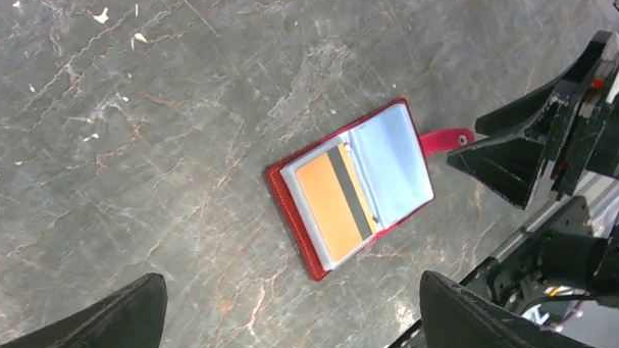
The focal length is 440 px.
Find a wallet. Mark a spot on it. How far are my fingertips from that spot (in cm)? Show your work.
Where the fingertips would meet: pixel (290, 279), depth: about 14.9 cm
Wallet: pixel (351, 186), depth: about 37.5 cm
Ahead = object depth - fingertip depth = 37.5 - 14.9 = 22.6 cm
Right of the fingertips: about 4.8 cm
Down from the fingertips: about -5.1 cm
Distance = sqrt(ahead^2 + right^2 + down^2) = sqrt(22.6^2 + 4.8^2 + (-5.1)^2) = 23.7 cm
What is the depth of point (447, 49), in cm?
43.0
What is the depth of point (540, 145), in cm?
31.3
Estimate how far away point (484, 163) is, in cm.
35.8
